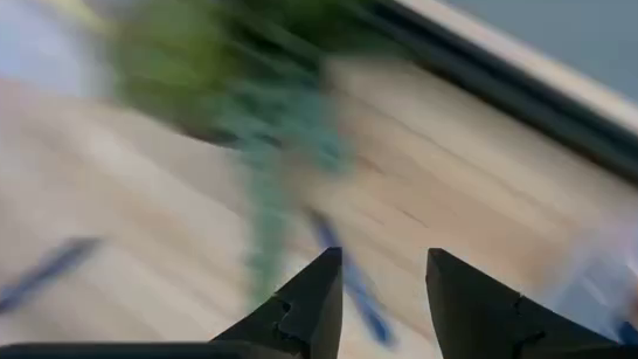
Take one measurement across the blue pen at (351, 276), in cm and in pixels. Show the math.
Real size ≈ 8.8 cm
Endpoints: (316, 210), (388, 345)
Apparent size = √((388 − 316)² + (345 − 210)²) = 153 px
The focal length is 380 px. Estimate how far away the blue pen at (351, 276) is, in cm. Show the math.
Depth = focal length × real size / apparent size = 380 × 8.8 / 153 = 21.9 cm
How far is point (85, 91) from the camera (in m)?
0.245
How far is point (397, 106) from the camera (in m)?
0.224
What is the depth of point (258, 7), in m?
0.147
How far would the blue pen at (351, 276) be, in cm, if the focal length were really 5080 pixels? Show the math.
Depth = focal length × real size / apparent size = 5080 × 8.8 / 153 = 292.2 cm
